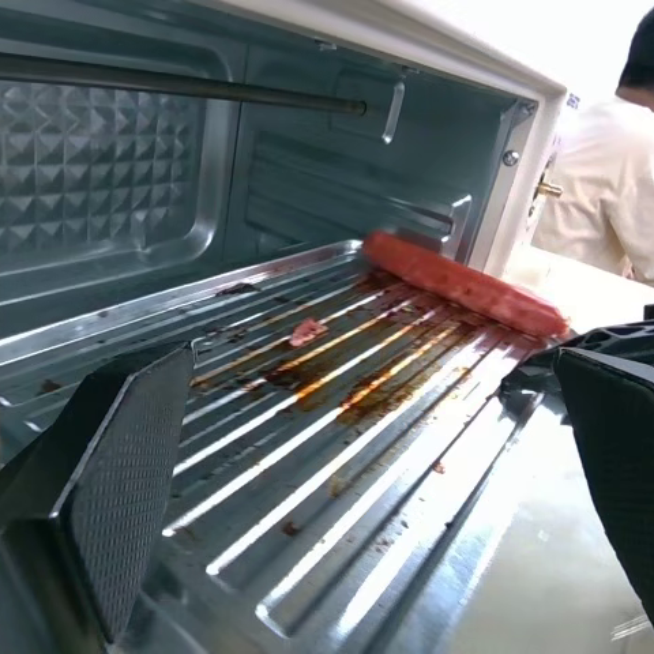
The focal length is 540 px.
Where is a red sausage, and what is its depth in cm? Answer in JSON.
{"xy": [423, 269], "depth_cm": 34.0}
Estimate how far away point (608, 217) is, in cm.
104.3
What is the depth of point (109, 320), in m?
0.249
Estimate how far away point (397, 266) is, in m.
0.351
